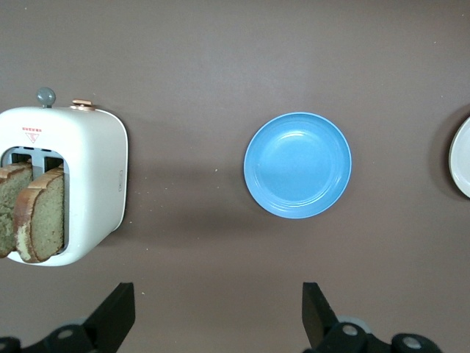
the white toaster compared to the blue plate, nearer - the white toaster
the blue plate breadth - 8 in
